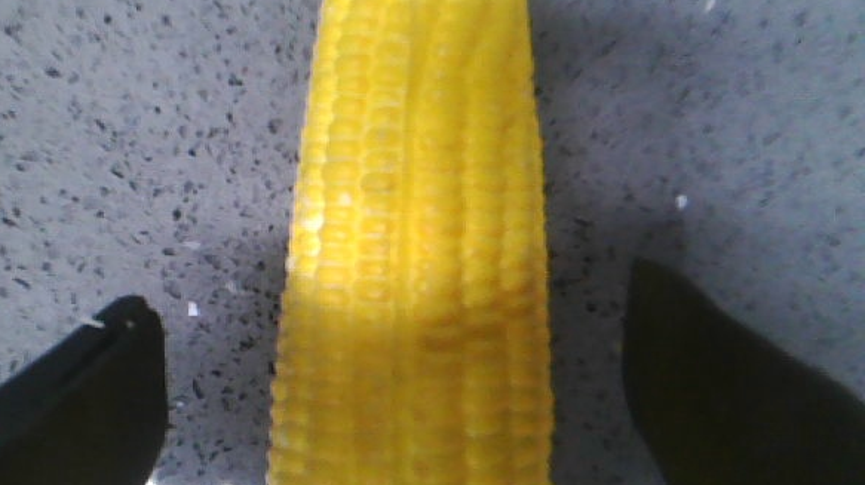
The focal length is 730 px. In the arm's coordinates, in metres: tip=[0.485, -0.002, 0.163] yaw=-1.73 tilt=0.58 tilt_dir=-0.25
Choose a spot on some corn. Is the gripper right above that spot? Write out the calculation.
Corn: at (411, 399)
Spot straight below the gripper: (403, 344)
Offset right in the image ≈ 0.000 m
Offset up in the image ≈ -0.009 m
Image right, in the arm's axes = (cos(yaw), sin(yaw)) = (cos(-1.73), sin(-1.73)) = (-0.159, -0.987)
Image up, in the arm's axes = (-sin(yaw), cos(yaw)) = (0.987, -0.159)
Move = offset right * image right + offset up * image up = 0.000 * (-0.159, -0.987) + (-0.009) * (0.987, -0.159) = (-0.009, 0.001) m
Goal = tip + move = (0.485, -0.002) + (-0.009, 0.001) = (0.476, -0.001) m
Distance to move = sqrt((-0.009)^2 + 0.001^2) = 0.009 m
Lined up (within 0.02 m)? 0.009 < 0.02, so yes
